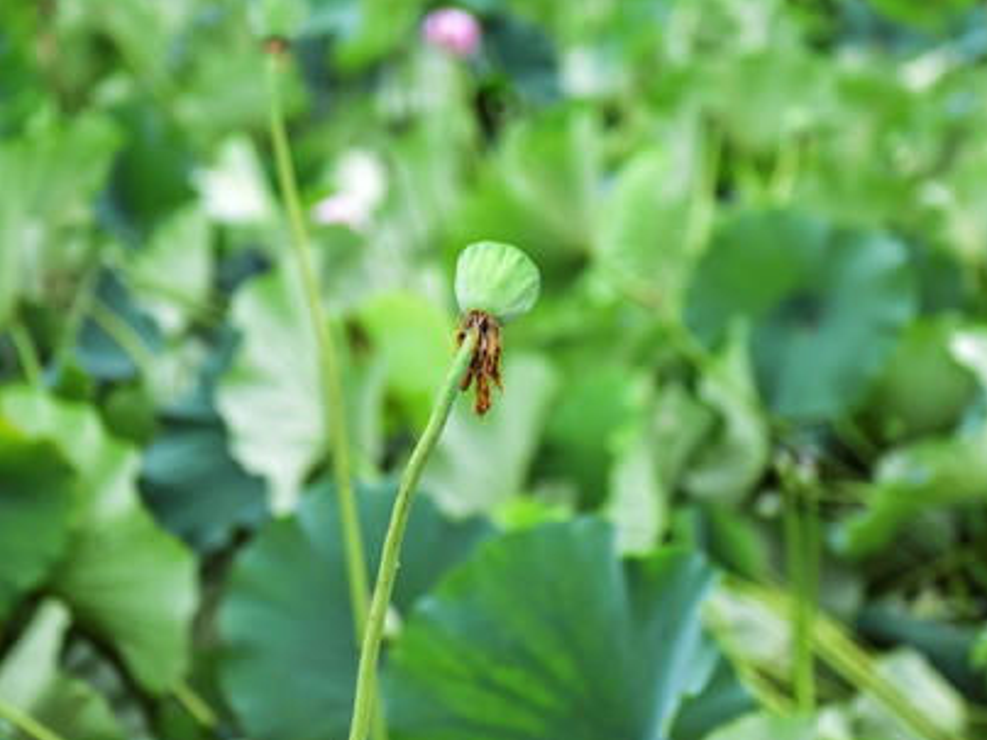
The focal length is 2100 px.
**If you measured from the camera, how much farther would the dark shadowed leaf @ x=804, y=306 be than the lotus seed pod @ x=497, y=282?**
4 feet

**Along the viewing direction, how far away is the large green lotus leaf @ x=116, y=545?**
7 feet

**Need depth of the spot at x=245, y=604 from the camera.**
7 feet

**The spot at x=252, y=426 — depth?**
8 feet

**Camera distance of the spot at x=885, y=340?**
8 feet

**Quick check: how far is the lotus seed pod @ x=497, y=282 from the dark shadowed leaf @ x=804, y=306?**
4 feet

